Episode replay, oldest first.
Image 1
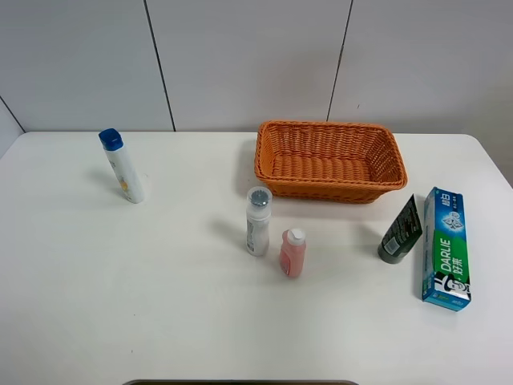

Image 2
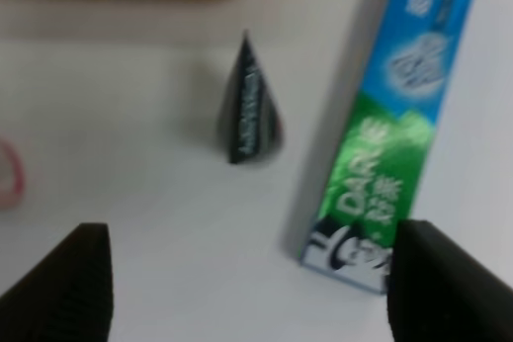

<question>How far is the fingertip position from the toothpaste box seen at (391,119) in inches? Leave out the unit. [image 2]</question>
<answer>11.5</answer>
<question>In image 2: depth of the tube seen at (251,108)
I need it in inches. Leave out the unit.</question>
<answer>13.5</answer>
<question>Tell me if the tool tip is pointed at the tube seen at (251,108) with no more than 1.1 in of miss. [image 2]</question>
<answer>No</answer>
